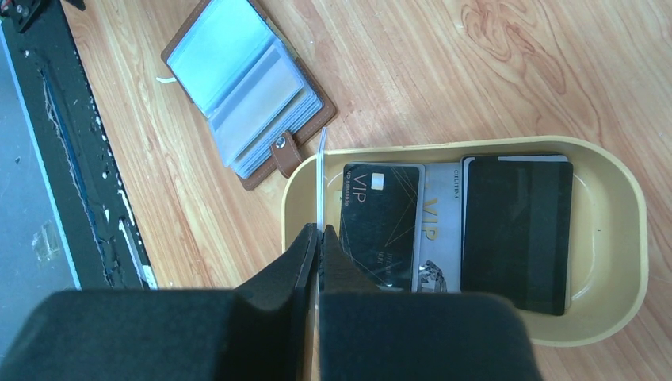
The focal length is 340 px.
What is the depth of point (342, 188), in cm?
25.5
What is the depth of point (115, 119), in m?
0.373
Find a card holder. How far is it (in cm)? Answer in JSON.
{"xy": [283, 160], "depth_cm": 26.2}
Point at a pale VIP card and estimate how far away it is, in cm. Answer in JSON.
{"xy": [440, 263], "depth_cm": 21.8}
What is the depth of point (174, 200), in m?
0.334
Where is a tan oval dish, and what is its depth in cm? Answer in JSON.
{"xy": [608, 230], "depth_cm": 18.1}
